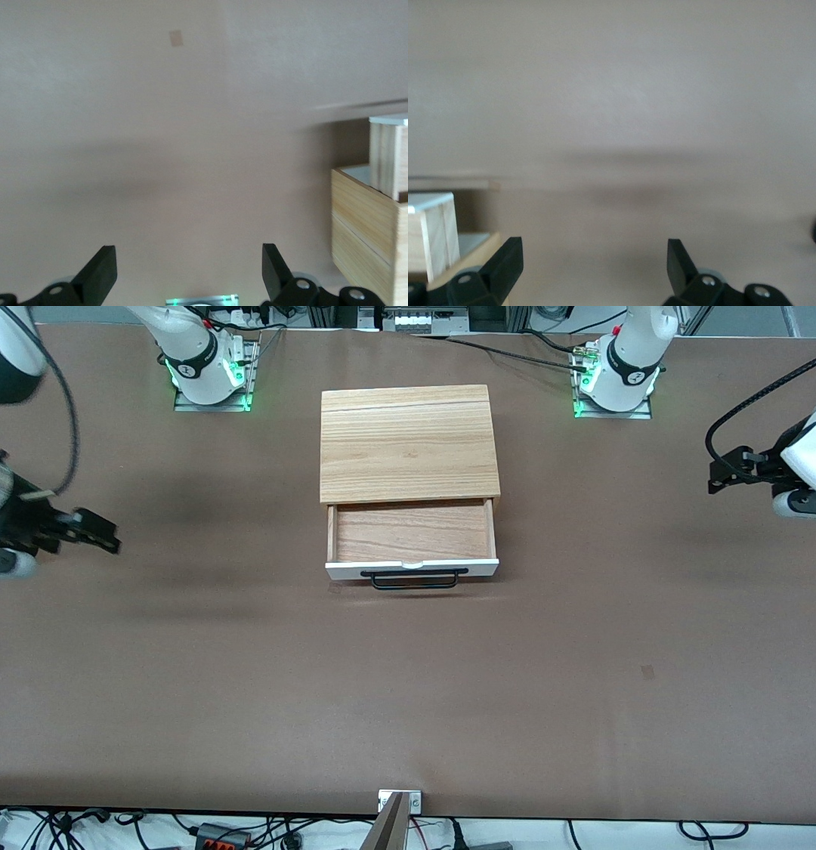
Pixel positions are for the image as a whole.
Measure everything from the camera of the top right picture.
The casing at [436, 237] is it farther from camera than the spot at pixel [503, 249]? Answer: Yep.
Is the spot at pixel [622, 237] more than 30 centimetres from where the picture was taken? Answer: Yep.
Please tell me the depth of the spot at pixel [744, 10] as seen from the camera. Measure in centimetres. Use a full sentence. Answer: The spot at pixel [744, 10] is at a depth of 47.0 centimetres.
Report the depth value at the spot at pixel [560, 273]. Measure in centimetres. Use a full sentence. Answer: In camera coordinates, the spot at pixel [560, 273] has a depth of 57.0 centimetres.
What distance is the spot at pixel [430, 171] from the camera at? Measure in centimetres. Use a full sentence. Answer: Looking through the camera, the spot at pixel [430, 171] is about 55.4 centimetres away.
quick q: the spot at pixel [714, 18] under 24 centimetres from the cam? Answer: Nope.
